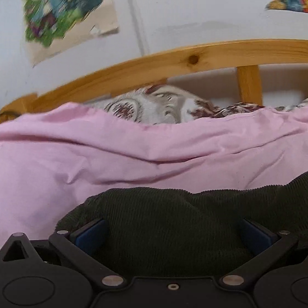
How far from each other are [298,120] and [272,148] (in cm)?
10.0

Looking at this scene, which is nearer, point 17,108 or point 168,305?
point 168,305

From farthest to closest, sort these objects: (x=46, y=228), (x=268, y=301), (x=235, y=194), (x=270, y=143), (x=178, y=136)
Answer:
(x=178, y=136) > (x=270, y=143) > (x=46, y=228) > (x=235, y=194) > (x=268, y=301)

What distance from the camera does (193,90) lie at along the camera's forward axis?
0.427 m

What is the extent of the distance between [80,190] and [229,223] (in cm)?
16.0

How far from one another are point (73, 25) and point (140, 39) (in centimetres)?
19.2

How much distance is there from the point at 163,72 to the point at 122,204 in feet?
1.068

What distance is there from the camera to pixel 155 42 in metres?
0.433

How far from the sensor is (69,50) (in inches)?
17.95

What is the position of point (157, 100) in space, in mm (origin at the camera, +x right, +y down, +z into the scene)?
(5, -99, 371)

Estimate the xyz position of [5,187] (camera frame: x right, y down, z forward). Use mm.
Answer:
(-153, 30, 166)

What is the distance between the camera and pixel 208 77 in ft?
1.353

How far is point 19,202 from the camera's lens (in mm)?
164

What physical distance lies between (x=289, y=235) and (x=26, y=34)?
27.62 inches

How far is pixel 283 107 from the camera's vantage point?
0.369 m

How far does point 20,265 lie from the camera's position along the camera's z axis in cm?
5.7

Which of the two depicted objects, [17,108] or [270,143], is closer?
[270,143]

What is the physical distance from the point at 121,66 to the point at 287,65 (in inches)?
14.98

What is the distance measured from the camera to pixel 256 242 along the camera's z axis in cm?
9.8

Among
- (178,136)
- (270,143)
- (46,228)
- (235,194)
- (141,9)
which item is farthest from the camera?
(141,9)

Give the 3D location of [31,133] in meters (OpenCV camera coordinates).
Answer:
(-0.162, -0.029, 0.235)

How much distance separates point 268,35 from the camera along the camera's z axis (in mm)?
383

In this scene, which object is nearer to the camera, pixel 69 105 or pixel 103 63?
pixel 69 105
